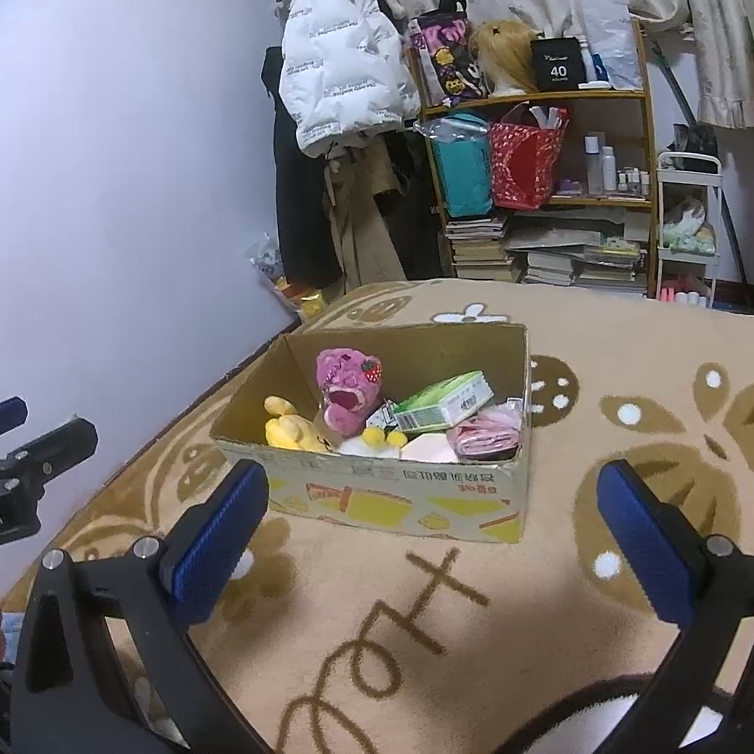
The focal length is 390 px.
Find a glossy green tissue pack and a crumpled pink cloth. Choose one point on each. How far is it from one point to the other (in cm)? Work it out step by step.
Glossy green tissue pack: at (446, 402), depth ~ 29.9 cm
Crumpled pink cloth: at (488, 436), depth ~ 25.3 cm
Difference in the image plane ~ 3.1 cm
Depth difference = 29.9 - 25.3 = 4.6 cm
Straight-line distance = sqrt(difference in the image plane**2 + depth difference**2) = sqrt(3.1**2 + 4.6**2) = 5.5 cm
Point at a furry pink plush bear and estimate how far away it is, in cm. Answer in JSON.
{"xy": [347, 389], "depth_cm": 31.1}
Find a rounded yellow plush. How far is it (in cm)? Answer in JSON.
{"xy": [291, 430], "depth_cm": 30.6}
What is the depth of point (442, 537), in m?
0.294
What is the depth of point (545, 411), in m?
0.388
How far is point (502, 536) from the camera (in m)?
0.276
